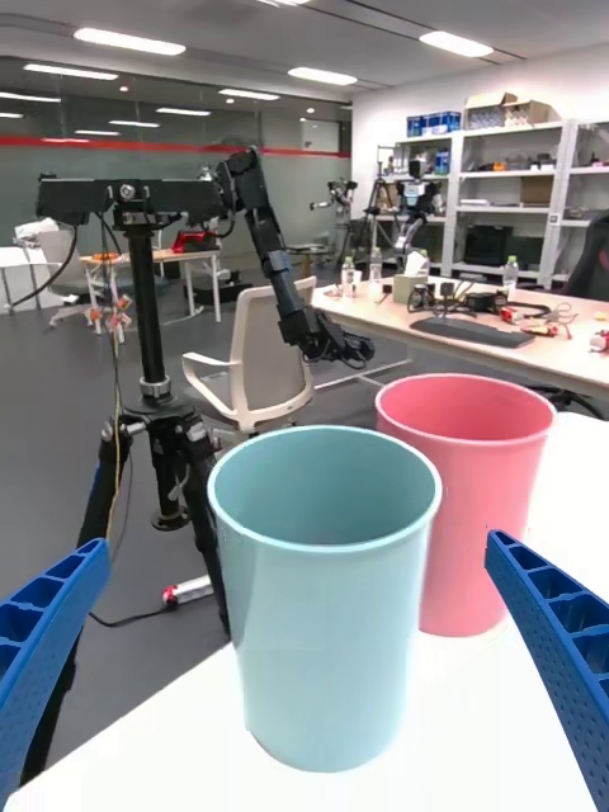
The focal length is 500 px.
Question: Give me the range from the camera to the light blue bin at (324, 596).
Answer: 298 mm

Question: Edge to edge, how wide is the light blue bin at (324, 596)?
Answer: 137 mm

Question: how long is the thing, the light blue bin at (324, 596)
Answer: 268 mm

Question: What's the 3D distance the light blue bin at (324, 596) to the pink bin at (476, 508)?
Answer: 186 mm

